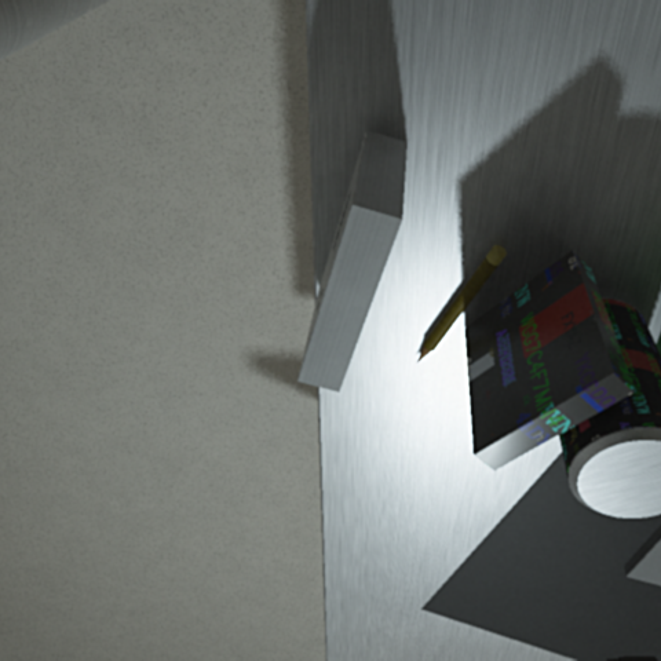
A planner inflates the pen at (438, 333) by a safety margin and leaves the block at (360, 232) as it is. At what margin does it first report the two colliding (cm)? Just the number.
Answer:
6
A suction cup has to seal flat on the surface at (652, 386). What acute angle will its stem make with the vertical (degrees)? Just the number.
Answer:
90
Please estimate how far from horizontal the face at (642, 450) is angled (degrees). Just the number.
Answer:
0
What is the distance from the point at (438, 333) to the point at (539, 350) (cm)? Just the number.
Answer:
9
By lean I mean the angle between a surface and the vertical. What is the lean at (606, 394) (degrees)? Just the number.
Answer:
90
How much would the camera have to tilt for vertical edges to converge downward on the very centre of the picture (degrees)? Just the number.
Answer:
37
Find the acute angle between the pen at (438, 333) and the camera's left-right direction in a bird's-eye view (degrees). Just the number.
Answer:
65
